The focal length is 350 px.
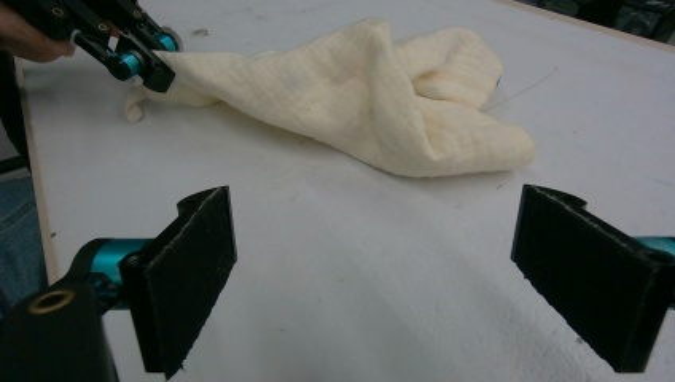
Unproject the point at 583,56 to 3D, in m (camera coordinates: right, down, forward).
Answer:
(0.229, -0.125, 0.319)

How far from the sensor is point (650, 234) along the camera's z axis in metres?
0.178

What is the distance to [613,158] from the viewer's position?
0.721 ft

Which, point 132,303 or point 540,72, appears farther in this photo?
point 540,72

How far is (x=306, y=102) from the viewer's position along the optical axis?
222mm

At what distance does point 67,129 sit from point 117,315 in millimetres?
183

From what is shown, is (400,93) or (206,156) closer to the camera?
(400,93)

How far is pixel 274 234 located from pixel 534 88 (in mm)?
242

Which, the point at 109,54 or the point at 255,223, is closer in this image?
the point at 255,223

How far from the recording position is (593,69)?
303 millimetres

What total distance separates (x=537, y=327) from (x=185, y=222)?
146 millimetres

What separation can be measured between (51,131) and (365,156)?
0.782 ft

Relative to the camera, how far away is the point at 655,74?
293 millimetres

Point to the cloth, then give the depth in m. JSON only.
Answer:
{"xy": [358, 88], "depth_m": 0.213}

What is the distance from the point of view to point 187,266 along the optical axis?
0.076 m

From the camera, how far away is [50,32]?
0.219 m

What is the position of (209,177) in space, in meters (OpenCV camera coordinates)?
(-0.080, -0.008, 0.217)

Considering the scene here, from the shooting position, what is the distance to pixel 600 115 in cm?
25.3
